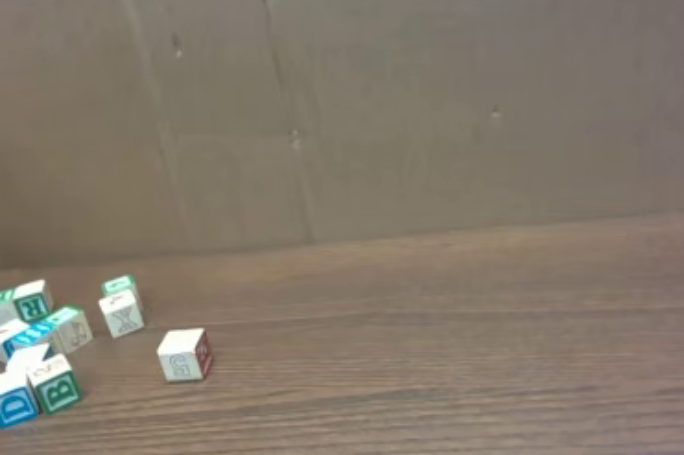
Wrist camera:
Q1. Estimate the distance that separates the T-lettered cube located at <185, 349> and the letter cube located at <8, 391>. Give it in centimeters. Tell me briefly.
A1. Somewhere around 13.8 cm.

